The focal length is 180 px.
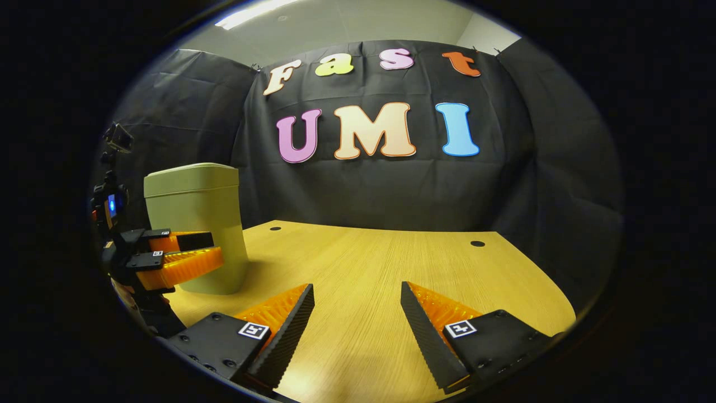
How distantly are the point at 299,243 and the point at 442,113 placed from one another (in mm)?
797

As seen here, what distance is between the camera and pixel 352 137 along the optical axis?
72.2cm

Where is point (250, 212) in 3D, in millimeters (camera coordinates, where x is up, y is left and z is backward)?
(50, 684, -1065)

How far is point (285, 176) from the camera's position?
0.894 m

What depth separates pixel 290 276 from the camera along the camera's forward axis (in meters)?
0.382

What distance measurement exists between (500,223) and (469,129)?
0.462 metres

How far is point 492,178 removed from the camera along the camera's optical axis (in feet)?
1.843

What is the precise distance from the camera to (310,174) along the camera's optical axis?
2.733 feet

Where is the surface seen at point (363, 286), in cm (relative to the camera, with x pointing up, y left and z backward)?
(-15.2, -1.6, -34.6)

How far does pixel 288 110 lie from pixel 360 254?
938mm

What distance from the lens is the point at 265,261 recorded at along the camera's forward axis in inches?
17.94

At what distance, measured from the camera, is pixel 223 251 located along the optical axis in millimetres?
271

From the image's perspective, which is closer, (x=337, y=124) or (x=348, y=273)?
(x=348, y=273)

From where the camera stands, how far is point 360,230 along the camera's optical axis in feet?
2.469

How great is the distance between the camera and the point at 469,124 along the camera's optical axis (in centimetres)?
53.8

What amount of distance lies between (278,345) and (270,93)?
4.539 feet

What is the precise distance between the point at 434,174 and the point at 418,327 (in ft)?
2.209

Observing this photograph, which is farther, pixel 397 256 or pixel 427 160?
pixel 427 160

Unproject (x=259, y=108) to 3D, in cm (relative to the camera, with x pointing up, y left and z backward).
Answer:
(83.9, 63.6, -88.5)

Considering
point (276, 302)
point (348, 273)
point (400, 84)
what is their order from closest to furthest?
point (276, 302), point (348, 273), point (400, 84)

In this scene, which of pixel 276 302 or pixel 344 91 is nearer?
pixel 276 302

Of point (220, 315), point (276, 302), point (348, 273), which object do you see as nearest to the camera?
point (220, 315)

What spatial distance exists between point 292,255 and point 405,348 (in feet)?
1.364
